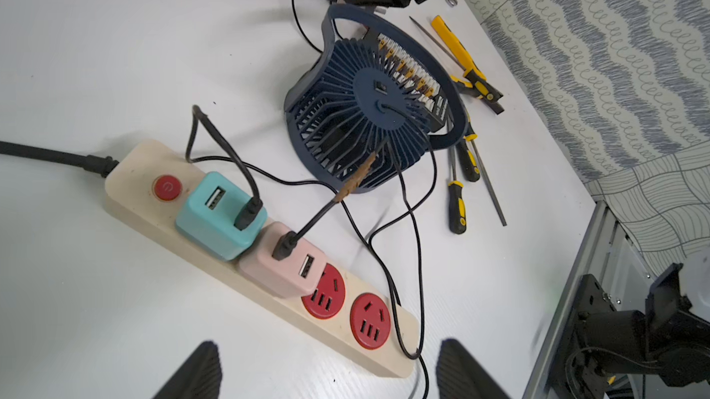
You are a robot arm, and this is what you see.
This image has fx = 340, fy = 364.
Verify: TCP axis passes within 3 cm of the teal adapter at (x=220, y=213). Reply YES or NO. NO.
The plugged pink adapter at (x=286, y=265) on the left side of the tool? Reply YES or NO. YES.
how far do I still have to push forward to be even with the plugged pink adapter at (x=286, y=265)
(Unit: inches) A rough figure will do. 3
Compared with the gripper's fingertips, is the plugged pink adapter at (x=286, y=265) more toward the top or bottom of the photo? Top.
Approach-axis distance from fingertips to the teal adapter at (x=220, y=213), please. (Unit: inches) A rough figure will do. 3
